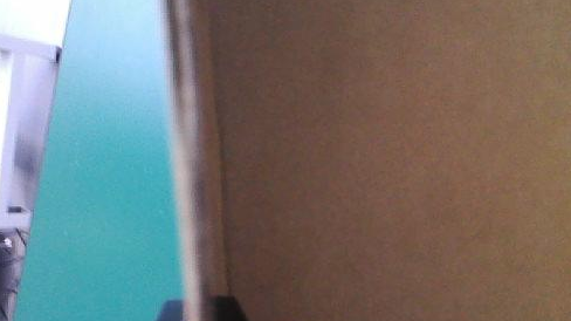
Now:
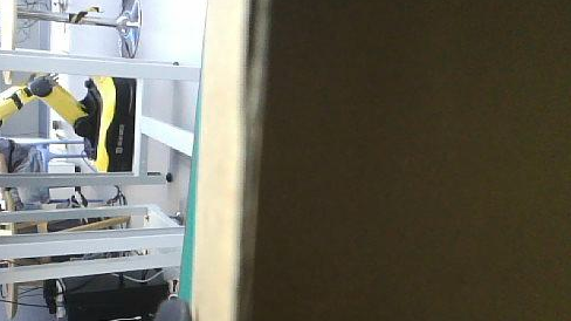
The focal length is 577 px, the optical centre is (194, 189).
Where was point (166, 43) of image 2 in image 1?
out of view
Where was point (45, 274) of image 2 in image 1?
out of view
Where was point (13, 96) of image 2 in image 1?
out of view
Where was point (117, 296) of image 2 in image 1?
out of view
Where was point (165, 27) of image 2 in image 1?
out of view
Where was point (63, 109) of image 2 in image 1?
out of view
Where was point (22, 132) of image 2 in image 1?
out of view
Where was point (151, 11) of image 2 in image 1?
out of view
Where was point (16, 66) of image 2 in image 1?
out of view
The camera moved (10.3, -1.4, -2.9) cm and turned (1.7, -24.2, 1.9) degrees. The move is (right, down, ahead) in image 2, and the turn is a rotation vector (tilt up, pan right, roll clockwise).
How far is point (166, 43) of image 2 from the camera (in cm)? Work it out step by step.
Match in image 1: out of view, so can't triangulate
Depth ≈ 277.0 cm
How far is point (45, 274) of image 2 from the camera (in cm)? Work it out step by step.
Match in image 1: out of view, so can't triangulate
Depth ≈ 180.2 cm
